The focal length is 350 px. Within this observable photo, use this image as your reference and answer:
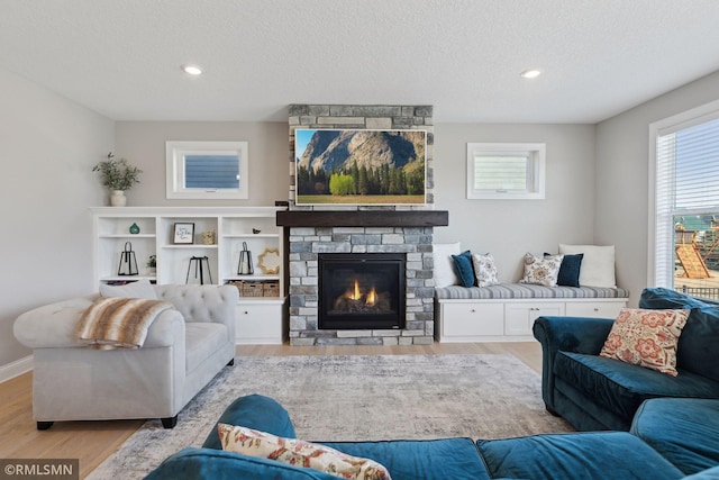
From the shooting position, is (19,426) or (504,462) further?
(19,426)

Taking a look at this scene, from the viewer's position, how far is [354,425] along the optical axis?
7.16ft

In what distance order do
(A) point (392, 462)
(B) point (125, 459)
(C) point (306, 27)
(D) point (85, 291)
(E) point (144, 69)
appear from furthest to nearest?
(D) point (85, 291) → (E) point (144, 69) → (C) point (306, 27) → (B) point (125, 459) → (A) point (392, 462)

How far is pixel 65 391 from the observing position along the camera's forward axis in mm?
2113

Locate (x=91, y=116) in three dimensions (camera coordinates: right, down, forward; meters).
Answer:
(-2.99, -1.38, 3.92)

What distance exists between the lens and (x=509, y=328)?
395cm

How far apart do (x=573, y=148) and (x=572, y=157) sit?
12 centimetres

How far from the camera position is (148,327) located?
209 centimetres

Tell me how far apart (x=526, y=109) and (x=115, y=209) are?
4703 mm

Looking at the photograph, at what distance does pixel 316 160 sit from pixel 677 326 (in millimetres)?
3241

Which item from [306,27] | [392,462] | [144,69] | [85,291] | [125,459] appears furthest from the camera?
[85,291]

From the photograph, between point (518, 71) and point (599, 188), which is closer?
point (518, 71)

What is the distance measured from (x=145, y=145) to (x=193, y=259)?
1533mm

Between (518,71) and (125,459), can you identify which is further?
(518,71)

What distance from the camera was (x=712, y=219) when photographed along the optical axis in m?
3.10

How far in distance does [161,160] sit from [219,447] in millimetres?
4310

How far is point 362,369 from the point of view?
3.12 m

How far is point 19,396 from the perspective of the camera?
2635 millimetres

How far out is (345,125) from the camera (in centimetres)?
383

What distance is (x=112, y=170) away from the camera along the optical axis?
4082 mm

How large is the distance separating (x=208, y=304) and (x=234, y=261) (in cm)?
121

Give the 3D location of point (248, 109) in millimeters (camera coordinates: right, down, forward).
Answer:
(-1226, -1444, 3891)

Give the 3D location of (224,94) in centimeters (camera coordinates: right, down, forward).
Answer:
(-133, -143, 346)
